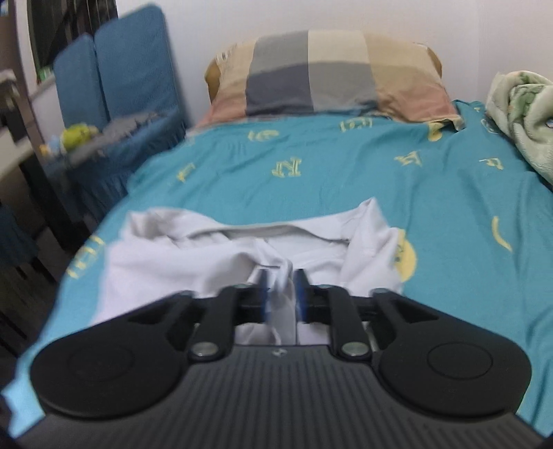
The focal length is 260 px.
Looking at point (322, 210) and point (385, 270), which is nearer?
point (385, 270)

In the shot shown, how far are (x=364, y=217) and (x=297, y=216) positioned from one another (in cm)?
10.6

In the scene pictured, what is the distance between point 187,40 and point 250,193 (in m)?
0.901

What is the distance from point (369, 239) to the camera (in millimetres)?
189

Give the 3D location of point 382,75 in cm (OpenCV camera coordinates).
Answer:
(27.1, -37.4, 58.0)

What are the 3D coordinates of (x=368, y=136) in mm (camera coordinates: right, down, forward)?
(159, -144, 437)

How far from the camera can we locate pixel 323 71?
0.605 metres

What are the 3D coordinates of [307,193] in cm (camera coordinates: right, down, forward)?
(3.4, -2.8, 33.3)

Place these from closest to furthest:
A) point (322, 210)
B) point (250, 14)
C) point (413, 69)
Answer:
point (322, 210) → point (413, 69) → point (250, 14)

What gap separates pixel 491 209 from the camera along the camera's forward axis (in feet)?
0.877

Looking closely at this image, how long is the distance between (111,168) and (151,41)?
0.581m

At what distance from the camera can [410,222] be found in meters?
0.265

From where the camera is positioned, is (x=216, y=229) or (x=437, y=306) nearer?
(x=437, y=306)

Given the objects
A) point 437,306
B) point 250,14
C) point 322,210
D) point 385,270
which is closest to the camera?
point 385,270

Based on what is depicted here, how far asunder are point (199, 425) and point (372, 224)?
0.192 metres

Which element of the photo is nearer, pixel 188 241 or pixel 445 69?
pixel 188 241

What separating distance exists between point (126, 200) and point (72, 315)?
244mm

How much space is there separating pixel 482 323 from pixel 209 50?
1.121m

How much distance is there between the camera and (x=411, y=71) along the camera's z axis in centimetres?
57.6

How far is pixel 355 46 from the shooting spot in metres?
0.618

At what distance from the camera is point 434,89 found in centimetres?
55.9

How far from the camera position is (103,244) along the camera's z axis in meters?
0.317

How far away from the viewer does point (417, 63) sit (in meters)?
0.595
